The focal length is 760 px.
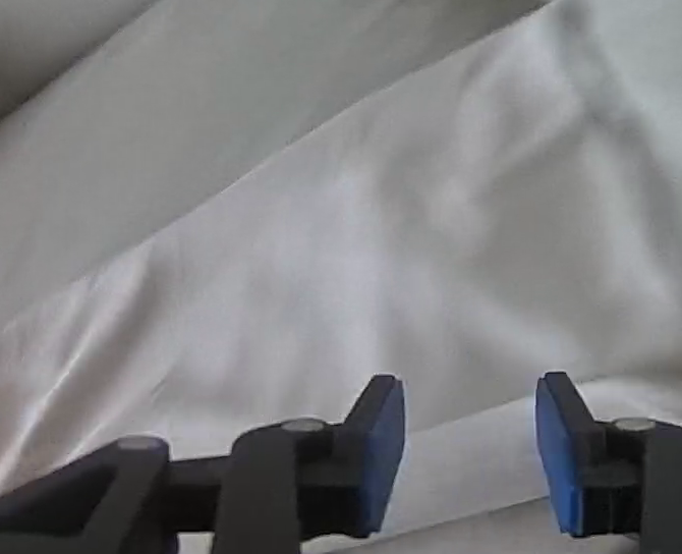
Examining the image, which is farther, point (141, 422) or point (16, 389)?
point (16, 389)

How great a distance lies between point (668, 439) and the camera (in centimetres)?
8.8

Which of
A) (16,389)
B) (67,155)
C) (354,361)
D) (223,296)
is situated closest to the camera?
(354,361)

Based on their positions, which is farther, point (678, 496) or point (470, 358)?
point (470, 358)

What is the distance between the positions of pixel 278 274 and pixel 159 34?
31.0 centimetres

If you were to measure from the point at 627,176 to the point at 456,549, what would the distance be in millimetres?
142

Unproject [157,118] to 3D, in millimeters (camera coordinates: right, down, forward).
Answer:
(-128, -105, 501)

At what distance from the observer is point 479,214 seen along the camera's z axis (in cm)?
29.2

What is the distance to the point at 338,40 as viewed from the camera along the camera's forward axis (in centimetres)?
41.1

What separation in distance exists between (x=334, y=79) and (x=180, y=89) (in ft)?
0.492

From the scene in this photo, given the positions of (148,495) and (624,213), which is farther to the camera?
(624,213)

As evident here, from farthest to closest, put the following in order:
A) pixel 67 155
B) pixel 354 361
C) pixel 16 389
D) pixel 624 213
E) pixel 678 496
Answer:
pixel 67 155 → pixel 16 389 → pixel 354 361 → pixel 624 213 → pixel 678 496

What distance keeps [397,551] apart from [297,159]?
0.209 meters

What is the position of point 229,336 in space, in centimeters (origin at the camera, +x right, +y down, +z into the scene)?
(-5.3, 2.8, 35.4)

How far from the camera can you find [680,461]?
0.082 metres

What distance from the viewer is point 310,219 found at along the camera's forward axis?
1.164 feet

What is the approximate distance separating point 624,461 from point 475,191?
21.3 centimetres

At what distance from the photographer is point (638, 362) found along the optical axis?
0.222 metres

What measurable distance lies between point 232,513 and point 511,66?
279mm

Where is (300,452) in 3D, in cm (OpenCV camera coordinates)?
(-0.6, 2.3, 9.6)

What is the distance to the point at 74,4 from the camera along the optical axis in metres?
0.651

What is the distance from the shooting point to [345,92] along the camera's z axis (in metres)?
0.384

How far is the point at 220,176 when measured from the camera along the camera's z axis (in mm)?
422
